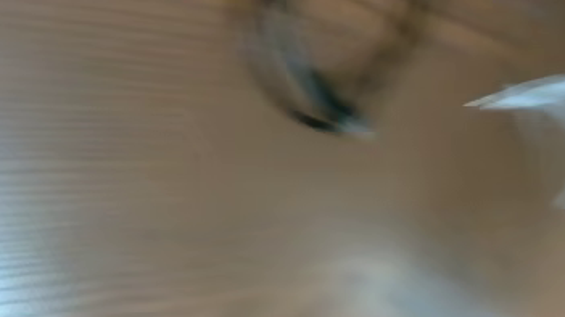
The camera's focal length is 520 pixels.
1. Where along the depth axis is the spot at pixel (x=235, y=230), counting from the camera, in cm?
About 31 centimetres.
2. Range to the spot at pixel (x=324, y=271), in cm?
About 38 centimetres.
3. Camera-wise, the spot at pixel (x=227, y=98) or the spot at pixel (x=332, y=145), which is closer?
The spot at pixel (x=227, y=98).
